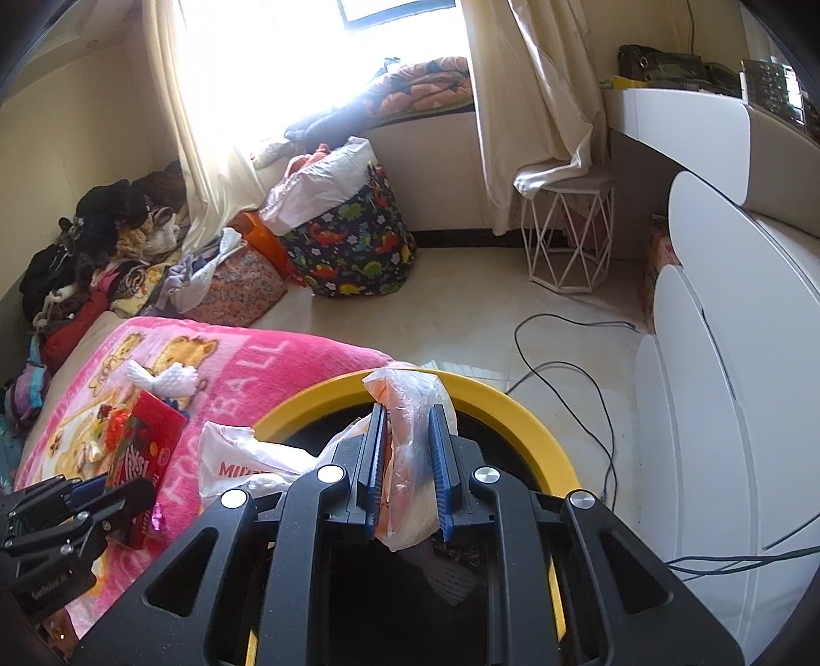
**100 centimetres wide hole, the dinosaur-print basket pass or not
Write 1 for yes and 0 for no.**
1

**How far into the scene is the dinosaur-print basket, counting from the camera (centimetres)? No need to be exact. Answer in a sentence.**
The dinosaur-print basket sits 114 centimetres from the camera.

